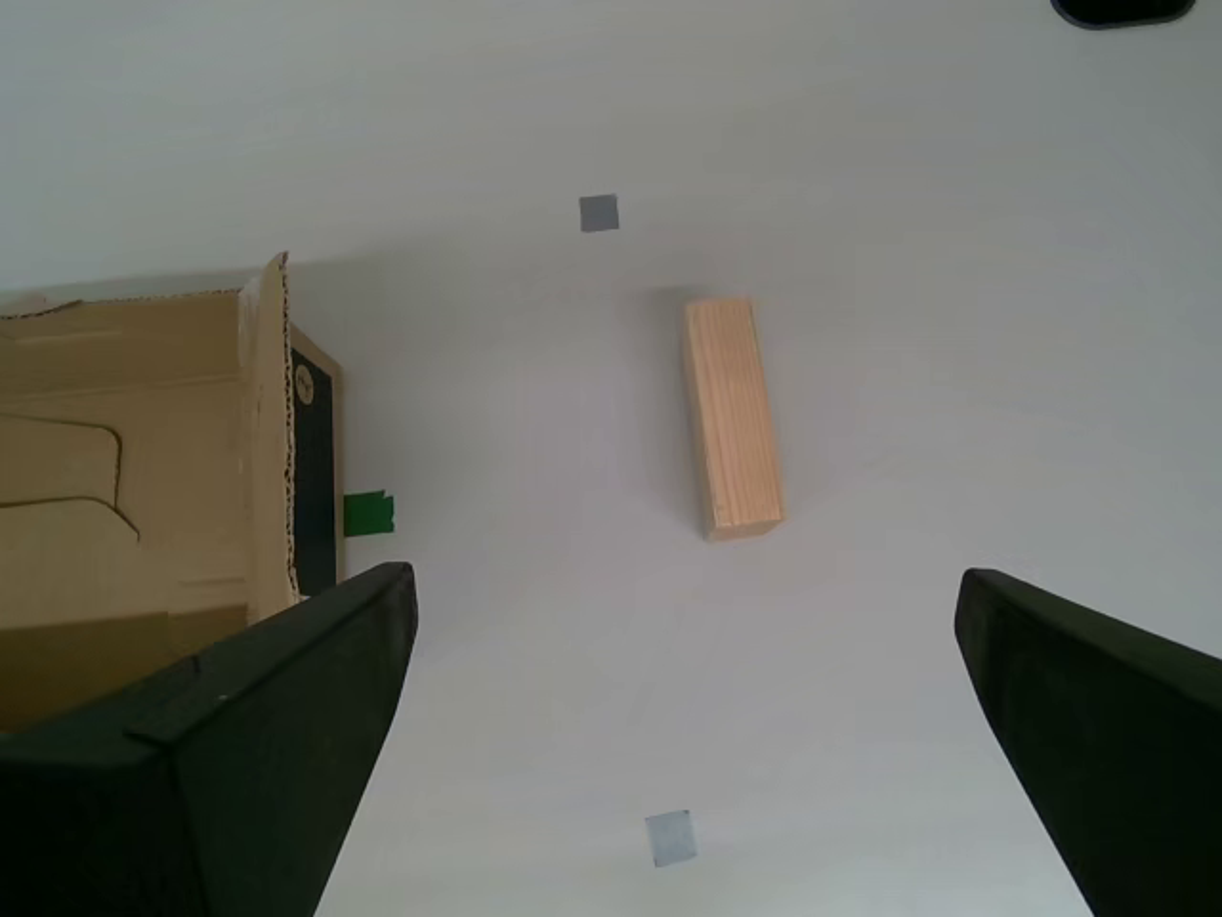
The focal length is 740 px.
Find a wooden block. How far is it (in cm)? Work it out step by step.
Pixel: (732, 419)
Edges: (694, 422), (770, 412)
Span in the image = √((770 − 694)² + (422 − 412)²) = 77 px
True span ≈ 4.0 cm
Distance = focal length × true span ÷ span in the image = 740 × 4.0 ÷ 77 = 38.4 cm
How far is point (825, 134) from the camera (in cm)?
49.1
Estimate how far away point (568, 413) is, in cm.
45.2
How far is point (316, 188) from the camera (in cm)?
48.9
